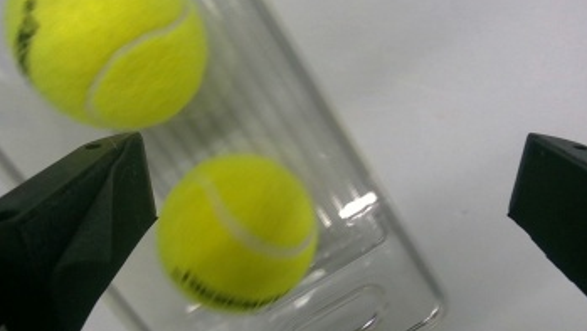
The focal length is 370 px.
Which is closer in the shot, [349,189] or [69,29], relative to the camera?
[69,29]

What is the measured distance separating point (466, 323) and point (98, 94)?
222mm

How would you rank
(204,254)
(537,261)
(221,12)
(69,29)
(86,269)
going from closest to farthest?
(86,269) < (69,29) < (204,254) < (221,12) < (537,261)

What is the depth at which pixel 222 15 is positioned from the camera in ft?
0.582

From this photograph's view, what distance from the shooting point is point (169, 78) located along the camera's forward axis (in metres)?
0.133

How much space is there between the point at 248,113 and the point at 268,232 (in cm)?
7.0

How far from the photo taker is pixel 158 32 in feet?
0.408

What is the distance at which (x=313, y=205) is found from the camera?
195 millimetres

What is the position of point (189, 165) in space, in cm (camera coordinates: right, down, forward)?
(-5.3, 0.0, 19.1)

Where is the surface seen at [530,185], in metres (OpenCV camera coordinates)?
(0.057, 0.005, 0.083)

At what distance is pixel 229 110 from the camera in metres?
0.186

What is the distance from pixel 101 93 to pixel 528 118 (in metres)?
0.199

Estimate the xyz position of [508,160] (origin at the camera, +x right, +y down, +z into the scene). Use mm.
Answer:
(117, -3, 191)

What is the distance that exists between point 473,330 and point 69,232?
225 mm

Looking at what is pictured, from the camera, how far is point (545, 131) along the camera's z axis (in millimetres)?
188

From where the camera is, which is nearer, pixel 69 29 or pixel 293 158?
pixel 69 29

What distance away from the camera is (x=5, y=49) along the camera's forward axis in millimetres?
181

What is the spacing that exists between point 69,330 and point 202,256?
2.90 inches

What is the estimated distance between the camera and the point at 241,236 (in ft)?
0.451

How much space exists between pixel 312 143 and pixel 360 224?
5.2cm

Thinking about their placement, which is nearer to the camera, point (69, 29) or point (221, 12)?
point (69, 29)

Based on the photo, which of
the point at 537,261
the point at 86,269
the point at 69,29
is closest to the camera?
the point at 86,269

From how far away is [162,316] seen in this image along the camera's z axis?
208 millimetres
